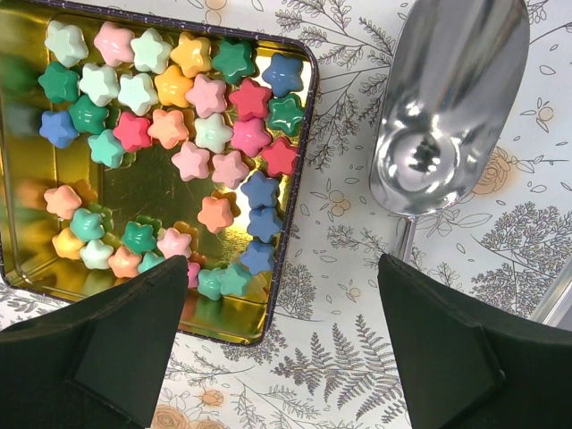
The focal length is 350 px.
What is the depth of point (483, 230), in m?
0.224
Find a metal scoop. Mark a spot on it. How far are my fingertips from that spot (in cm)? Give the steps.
Where the fingertips would meet: at (283, 263), depth ≈ 14.9 cm
Metal scoop: at (456, 76), depth ≈ 15.0 cm
Forward = object depth − fingertip depth = 15.0 − 14.9 = 0.1 cm
Right of the fingertips ≈ 7.5 cm
Down from the fingertips ≈ -8.0 cm
Straight-line distance = √(forward² + right² + down²) = √(0.1² + 7.5² + (-8.0)²) = 11.0 cm
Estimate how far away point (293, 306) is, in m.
0.261
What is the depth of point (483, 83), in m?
0.149
